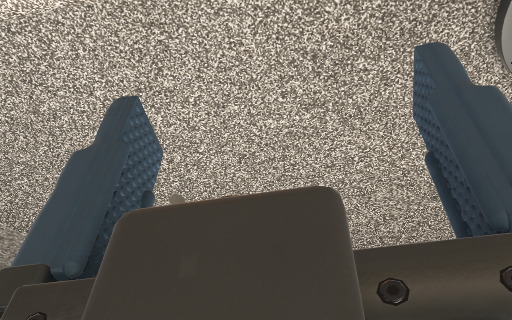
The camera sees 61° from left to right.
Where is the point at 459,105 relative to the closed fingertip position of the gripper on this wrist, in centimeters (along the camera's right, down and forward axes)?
(4.5, 0.6, -4.4)

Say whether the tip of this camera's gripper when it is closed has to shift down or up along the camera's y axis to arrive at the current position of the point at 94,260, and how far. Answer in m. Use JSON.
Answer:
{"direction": "down", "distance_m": 0.046}

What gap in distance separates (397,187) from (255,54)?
713 mm

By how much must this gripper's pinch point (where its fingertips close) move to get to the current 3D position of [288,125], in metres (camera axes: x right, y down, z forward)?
(0.096, -0.089, 1.221)

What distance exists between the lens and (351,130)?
4.538 ft

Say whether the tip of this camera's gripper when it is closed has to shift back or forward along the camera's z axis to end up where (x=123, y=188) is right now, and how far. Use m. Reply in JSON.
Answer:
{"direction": "back", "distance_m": 0.024}

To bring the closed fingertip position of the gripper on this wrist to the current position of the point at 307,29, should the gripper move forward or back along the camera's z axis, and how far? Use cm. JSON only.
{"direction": "forward", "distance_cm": 101.3}

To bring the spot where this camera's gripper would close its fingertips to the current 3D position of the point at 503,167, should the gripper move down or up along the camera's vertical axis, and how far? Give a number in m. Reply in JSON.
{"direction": "down", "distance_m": 0.022}

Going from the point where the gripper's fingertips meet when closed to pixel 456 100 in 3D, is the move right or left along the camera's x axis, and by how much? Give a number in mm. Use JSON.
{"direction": "right", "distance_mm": 45}

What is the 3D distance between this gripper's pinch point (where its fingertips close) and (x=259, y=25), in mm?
1065

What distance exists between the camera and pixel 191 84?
1.291m

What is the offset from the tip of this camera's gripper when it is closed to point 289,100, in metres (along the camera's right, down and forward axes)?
(0.094, -0.160, 1.160)

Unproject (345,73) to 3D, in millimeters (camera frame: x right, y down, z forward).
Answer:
(258, -249, 1252)

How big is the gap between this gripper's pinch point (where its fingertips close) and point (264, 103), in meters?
1.180

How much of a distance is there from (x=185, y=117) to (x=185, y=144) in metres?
0.109

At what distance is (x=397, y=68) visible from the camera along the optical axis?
4.059ft

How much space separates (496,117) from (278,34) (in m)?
1.126

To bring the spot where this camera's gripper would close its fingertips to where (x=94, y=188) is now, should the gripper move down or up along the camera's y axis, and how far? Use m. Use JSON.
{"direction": "down", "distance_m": 0.028}

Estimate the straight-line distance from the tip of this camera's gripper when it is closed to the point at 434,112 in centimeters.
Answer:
5.8

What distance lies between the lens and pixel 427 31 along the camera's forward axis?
1164 millimetres
